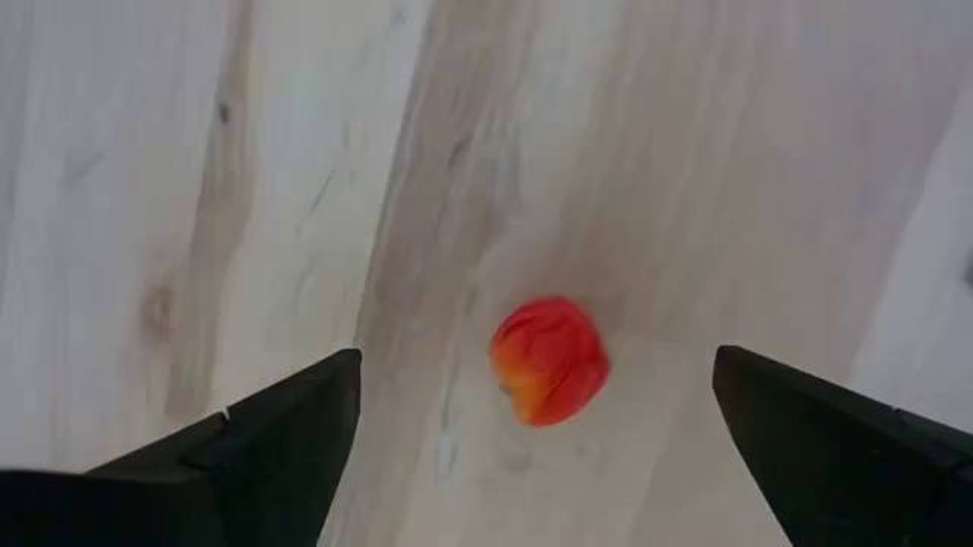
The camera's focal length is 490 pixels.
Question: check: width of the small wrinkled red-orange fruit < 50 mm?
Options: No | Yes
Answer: Yes

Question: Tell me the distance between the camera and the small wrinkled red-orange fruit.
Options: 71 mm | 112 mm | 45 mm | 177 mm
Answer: 112 mm

